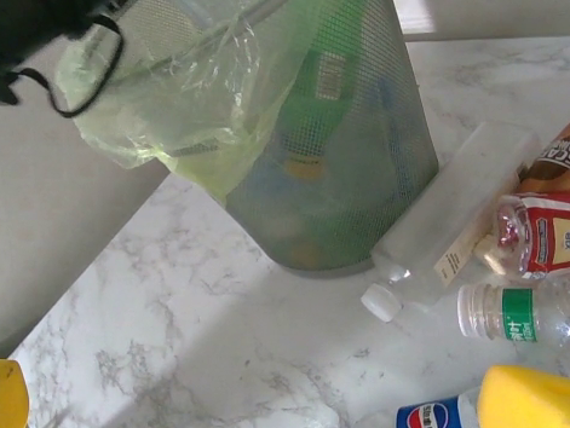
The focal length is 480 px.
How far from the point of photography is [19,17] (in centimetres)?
24.8

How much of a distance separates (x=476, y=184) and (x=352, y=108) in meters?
0.138

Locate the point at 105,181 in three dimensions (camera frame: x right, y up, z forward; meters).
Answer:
(-0.300, 0.054, 0.775)

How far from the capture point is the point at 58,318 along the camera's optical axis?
660 millimetres

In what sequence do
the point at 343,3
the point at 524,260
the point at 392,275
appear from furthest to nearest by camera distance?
the point at 392,275
the point at 524,260
the point at 343,3

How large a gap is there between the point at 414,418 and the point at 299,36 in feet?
0.828

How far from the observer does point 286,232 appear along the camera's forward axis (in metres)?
0.428

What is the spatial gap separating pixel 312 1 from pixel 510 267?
23.8 cm

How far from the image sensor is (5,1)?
0.241 m

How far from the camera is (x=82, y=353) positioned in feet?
1.931

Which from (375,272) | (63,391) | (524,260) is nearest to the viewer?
(524,260)

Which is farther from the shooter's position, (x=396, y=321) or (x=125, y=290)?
(x=125, y=290)

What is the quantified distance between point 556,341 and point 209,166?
0.260 meters

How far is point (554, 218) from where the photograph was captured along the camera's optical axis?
32.7cm

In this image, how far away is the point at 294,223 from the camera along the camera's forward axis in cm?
41.5

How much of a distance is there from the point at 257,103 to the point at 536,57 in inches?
15.99

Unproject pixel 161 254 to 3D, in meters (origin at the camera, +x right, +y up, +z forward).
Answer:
(-0.170, -0.056, 0.644)

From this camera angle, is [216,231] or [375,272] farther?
[216,231]

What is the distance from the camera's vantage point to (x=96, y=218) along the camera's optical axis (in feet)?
2.552

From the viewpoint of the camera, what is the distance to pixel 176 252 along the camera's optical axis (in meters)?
0.632

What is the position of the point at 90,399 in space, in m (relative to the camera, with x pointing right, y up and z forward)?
(-0.224, -0.213, 0.533)

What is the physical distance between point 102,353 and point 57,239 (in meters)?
0.255

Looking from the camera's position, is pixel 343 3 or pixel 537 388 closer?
pixel 537 388
